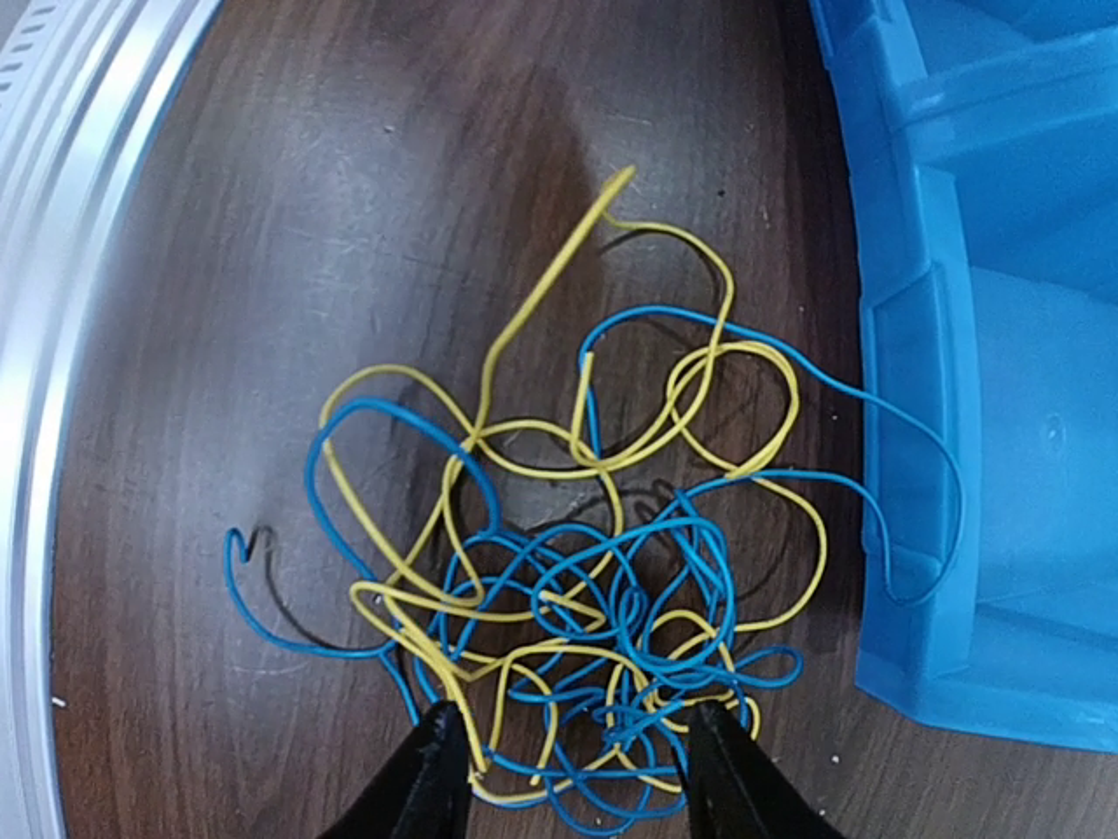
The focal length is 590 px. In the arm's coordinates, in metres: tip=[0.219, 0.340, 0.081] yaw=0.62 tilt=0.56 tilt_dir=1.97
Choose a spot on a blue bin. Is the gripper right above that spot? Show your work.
Blue bin: at (980, 104)
Going straight down, the gripper lands at: (546, 647)
Offset right in the image ≈ 0.102 m
Offset up in the image ≈ 0.131 m
Image right, in the arm's axes = (cos(yaw), sin(yaw)) = (cos(0.62), sin(0.62)) = (0.814, 0.581)
Image up, in the arm's axes = (-sin(yaw), cos(yaw)) = (-0.581, 0.814)
Move = offset right * image right + offset up * image up = 0.102 * (0.814, 0.581) + 0.131 * (-0.581, 0.814) = (0.007, 0.166) m
Goal = tip + move = (0.219, 0.340) + (0.007, 0.166) = (0.226, 0.506) m
Distance to move = sqrt(0.007^2 + 0.166^2) = 0.166 m
Lined up (within 0.02 m)? 0.166 >= 0.02, so no
